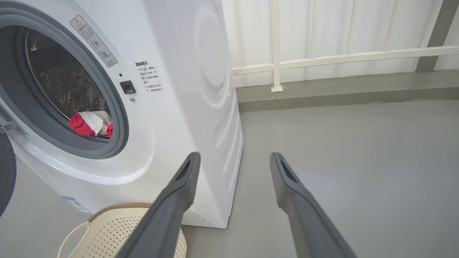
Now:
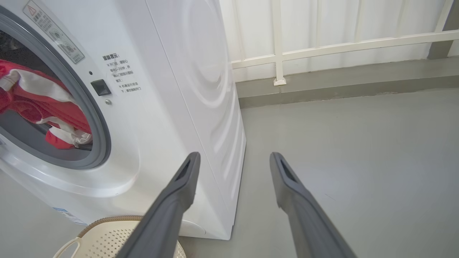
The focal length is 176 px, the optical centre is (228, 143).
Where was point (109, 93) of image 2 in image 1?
[134, 92]
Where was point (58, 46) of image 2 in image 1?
[96, 52]
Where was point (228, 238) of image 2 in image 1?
[225, 226]
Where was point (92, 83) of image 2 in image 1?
[121, 83]
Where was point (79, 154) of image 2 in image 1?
[96, 145]
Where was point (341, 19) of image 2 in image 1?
[334, 33]
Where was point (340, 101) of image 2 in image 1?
[332, 109]
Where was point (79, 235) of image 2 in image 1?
[89, 220]
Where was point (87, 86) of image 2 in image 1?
[116, 86]
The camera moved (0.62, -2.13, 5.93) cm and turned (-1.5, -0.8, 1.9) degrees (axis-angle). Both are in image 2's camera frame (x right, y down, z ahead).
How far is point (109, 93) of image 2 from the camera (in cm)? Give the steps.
In image 1: (134, 92)
Lens distortion: small
Without the rotation = (134, 92) rotated by (1.5, 0.8, -1.9) degrees = (135, 90)
Shift in x = 135 - 109 = 26 px
Pixels from centre = 135 - 228 = -93 px
Depth = (focal length * move right - pixels from centre * move ahead) / shift = (176 * 0.62 - (-93) * 5.93) / 26 = (109.12 - (-551.49)) / 26 = 660.61 / 26 = 25.4 cm
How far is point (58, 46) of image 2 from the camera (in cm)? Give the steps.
In image 1: (96, 52)
Lens distortion: too large to triangulate
Depth by eye: about 22.3 cm
